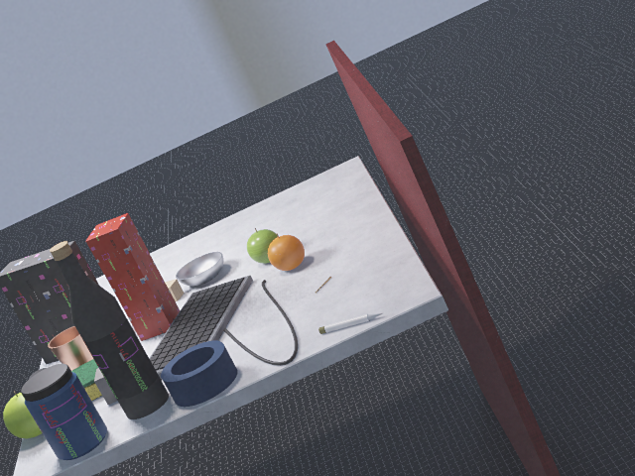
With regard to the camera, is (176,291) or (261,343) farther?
(176,291)

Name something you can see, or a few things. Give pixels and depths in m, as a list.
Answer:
- bottle (111, 340): 1.887 m

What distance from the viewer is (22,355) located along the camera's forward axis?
4.568 meters

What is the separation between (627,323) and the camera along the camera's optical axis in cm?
289.5

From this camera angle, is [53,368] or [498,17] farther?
[498,17]

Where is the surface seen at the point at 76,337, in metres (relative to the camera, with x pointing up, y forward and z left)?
(-0.177, 2.167, 0.427)

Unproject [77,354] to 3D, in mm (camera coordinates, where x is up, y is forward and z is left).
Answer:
(-207, 2175, 426)

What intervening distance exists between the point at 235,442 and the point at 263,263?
102.9 centimetres

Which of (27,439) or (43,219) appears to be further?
(43,219)

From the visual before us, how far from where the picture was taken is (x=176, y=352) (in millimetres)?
2073

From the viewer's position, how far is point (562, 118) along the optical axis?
14.297ft

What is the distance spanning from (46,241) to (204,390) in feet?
13.820

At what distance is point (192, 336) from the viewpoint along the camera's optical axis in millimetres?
2101

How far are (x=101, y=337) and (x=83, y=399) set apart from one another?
0.102 m

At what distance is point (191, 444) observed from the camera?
330.6 cm

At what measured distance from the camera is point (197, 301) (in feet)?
7.360

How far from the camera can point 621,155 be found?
12.550 feet

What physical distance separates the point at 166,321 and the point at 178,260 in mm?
373
